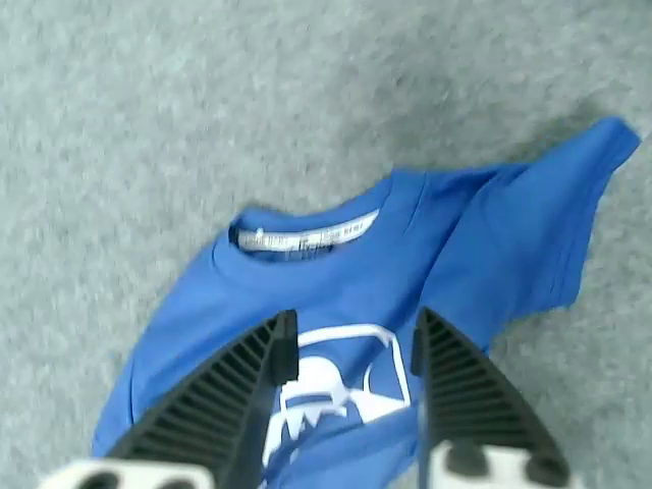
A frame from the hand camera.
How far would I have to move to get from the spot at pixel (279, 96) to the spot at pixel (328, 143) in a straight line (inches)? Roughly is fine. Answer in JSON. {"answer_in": 2}
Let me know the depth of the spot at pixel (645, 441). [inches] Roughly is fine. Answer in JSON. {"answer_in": 10}
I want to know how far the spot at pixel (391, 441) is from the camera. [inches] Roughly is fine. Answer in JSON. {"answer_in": 10}
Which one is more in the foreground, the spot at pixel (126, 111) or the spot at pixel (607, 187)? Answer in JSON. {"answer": "spot at pixel (607, 187)"}
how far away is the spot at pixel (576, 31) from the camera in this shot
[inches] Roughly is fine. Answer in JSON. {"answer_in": 11}
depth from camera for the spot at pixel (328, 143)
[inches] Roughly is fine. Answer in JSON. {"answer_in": 12}
